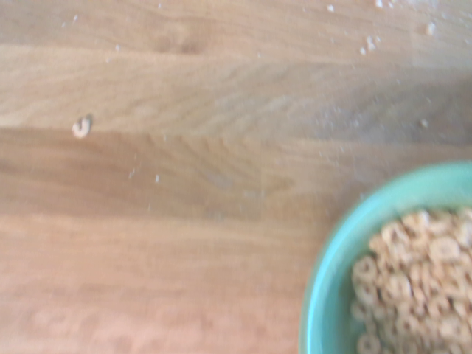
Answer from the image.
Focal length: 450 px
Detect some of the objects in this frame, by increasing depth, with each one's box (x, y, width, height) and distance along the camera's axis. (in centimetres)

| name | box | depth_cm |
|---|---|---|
| cereal ring | [426, 296, 24, 23] | 23.4 |
| cereal ring | [395, 314, 25, 23] | 23.7 |
| cereal ring | [428, 237, 32, 26] | 23.7 |
| cereal ring | [386, 273, 26, 26] | 23.8 |
| cereal ring | [381, 221, 28, 27] | 24.2 |
| cereal ring | [354, 283, 24, 24] | 24.3 |
| cereal ring | [369, 235, 19, 19] | 24.3 |
| cereal ring | [350, 299, 22, 23] | 24.5 |
| cereal ring | [353, 256, 25, 27] | 24.5 |
| white crumb | [426, 22, 10, 14] | 30.1 |

